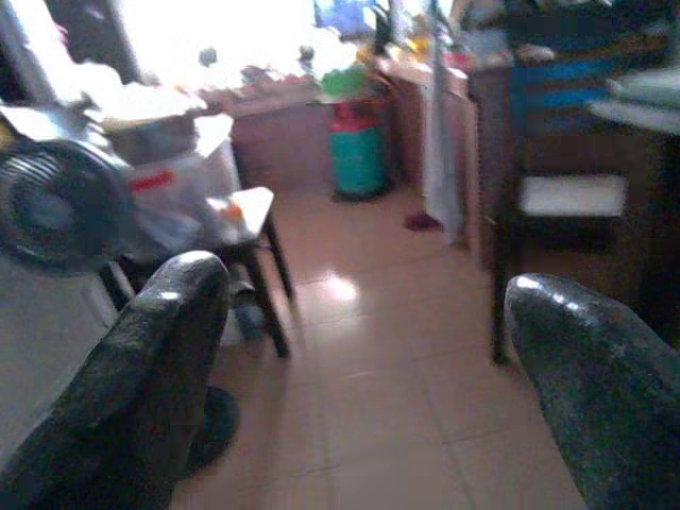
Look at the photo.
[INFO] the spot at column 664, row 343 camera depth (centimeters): 6.7
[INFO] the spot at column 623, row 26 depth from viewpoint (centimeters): 102.8
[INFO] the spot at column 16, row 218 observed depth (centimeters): 75.3
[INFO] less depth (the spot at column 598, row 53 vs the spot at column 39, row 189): spot at column 39, row 189
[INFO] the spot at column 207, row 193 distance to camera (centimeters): 103.9
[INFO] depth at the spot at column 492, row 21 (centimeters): 118.8
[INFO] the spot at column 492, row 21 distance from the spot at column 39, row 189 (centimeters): 116.9
